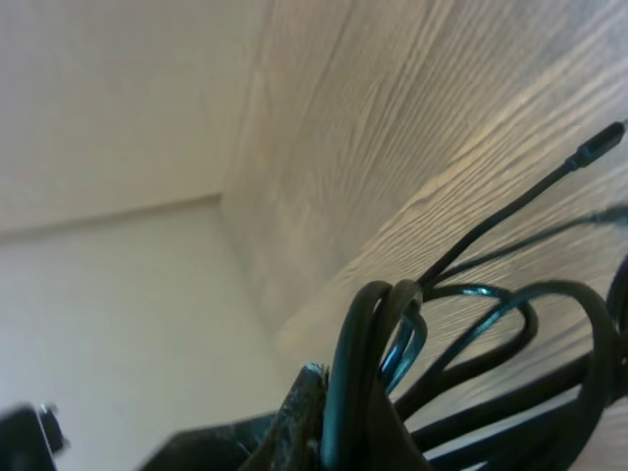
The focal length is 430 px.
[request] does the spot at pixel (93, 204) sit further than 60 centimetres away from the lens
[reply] Yes
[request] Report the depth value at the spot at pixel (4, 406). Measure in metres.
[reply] 0.875 metres
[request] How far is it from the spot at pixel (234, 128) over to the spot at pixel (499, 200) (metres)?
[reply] 0.634 metres
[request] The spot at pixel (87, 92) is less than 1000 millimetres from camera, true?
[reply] Yes
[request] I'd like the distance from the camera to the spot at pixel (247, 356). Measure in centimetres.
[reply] 102.6 centimetres
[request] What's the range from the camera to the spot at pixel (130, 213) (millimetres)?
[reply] 1075 millimetres
